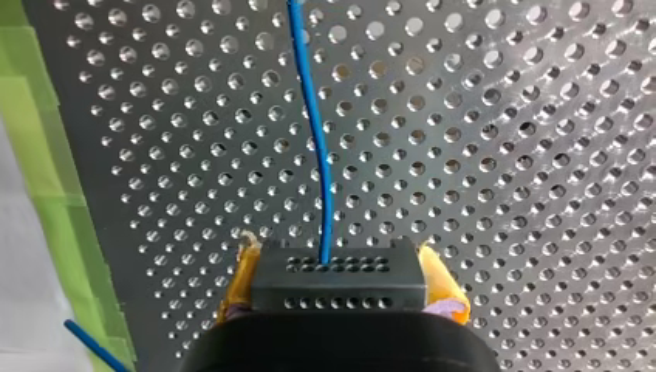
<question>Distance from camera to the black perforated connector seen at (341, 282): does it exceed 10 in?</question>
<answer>Nope.</answer>
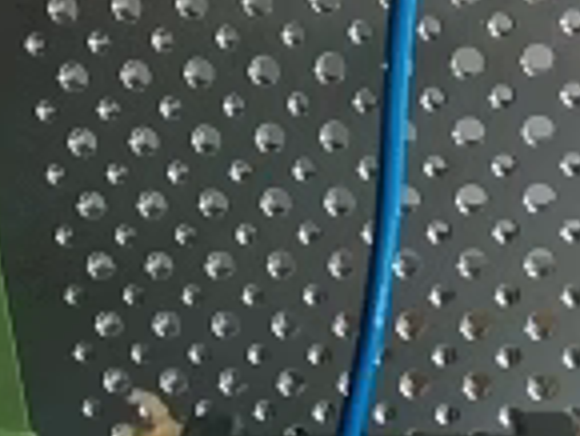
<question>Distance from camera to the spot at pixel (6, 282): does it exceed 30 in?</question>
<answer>Nope.</answer>
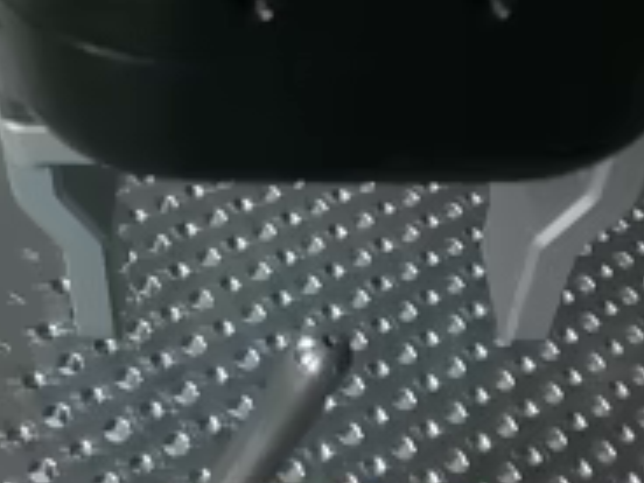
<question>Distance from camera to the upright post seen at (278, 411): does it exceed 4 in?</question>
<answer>Yep.</answer>
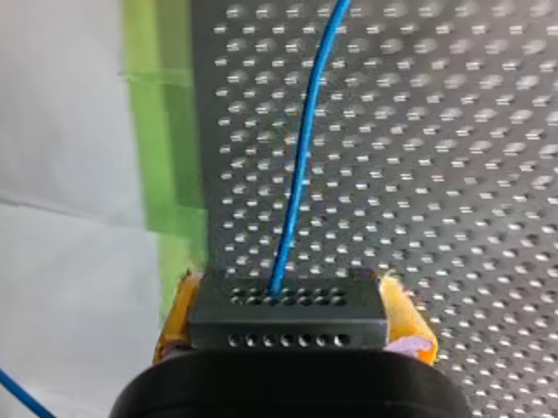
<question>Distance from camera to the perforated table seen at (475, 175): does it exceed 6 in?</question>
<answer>Yep.</answer>
